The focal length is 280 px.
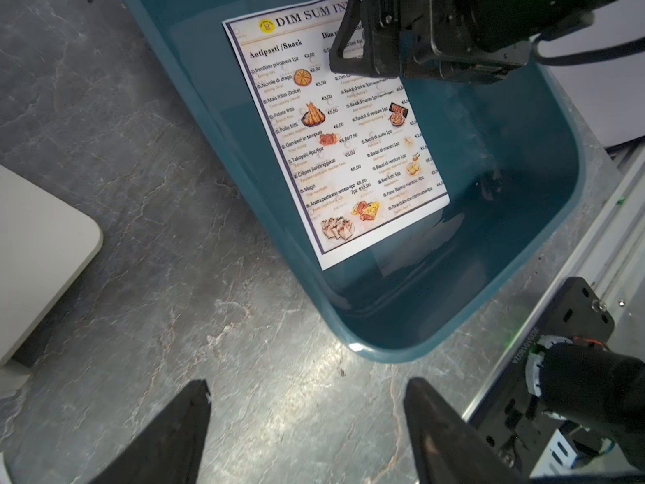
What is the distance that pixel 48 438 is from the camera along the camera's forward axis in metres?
0.167

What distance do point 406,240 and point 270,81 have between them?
175 mm

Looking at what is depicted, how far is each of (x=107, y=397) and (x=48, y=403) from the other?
3.4 centimetres

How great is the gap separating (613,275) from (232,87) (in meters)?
0.450

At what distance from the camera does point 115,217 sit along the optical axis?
191 millimetres

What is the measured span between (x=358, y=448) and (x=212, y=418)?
120mm

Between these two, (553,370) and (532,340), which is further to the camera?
(532,340)

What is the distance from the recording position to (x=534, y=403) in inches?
10.92

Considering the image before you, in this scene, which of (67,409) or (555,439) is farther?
(555,439)

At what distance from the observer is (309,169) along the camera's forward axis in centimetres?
23.5

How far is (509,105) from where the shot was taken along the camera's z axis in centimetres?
25.4

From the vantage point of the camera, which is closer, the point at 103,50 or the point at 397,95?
the point at 103,50

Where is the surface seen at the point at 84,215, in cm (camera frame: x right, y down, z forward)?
(-16.7, -1.7, 18.0)

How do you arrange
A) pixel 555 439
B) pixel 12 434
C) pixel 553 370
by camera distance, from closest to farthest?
pixel 12 434, pixel 553 370, pixel 555 439

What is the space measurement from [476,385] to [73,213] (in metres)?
0.359

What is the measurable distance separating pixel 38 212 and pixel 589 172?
1.765ft

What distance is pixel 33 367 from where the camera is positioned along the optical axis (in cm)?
16.8

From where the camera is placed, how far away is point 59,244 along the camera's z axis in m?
0.174

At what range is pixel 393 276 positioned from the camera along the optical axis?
9.90 inches

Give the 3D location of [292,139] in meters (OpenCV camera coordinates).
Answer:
(-0.026, -0.081, 0.232)

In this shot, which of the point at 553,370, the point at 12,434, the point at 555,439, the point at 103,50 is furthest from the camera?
the point at 555,439

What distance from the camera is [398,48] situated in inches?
6.57

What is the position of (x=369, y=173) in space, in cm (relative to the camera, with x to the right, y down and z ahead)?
(4.1, -5.8, 25.3)
